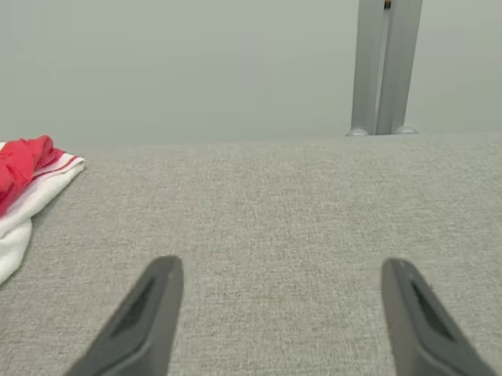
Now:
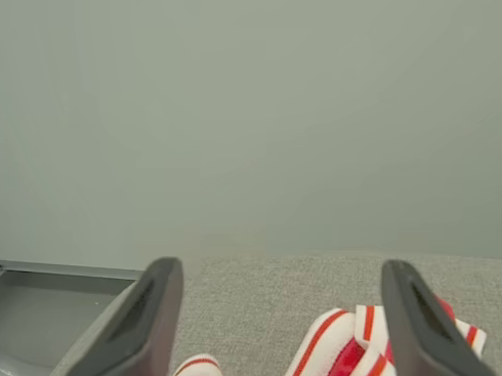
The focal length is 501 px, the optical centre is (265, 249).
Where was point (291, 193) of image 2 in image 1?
hidden
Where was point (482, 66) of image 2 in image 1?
[158, 41]
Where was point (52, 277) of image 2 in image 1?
out of view
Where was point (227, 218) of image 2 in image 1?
out of view
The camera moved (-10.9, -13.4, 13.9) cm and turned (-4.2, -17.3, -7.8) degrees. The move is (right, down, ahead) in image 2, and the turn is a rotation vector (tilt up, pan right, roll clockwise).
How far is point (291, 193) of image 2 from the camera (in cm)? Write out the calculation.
In image 1: hidden, so can't triangulate
Estimated depth ≈ 60.3 cm
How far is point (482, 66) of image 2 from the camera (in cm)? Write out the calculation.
In image 1: (158, 41)
Lens distortion: small
Without the rotation = (158, 41) rotated by (4.2, 17.3, 7.8) degrees = (342, -4)
Shift in x = 342 − 482 = -140 px
Pixels from centre = 342 − 265 = 77 px
Depth = (focal length × move right − pixels from centre × move ahead) / shift = (501 × (-10.9) − 77 × 13.9) / (-140) = (-5460.9 − 1070.3) / (-140) = -6531.2 / (-140) = 46.7 cm
